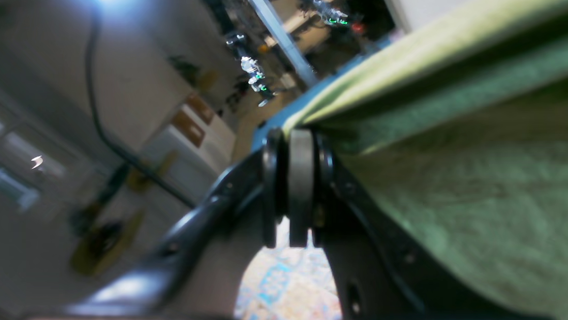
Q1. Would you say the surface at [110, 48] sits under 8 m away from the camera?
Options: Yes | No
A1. Yes

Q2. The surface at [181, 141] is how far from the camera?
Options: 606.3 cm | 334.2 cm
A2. 334.2 cm

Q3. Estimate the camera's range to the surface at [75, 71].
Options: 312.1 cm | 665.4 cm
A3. 312.1 cm

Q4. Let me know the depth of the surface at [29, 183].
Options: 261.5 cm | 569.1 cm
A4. 261.5 cm

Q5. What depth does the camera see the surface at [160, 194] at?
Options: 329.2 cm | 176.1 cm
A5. 329.2 cm

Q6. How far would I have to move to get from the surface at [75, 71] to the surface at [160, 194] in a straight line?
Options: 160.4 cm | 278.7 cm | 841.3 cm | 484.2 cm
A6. 160.4 cm

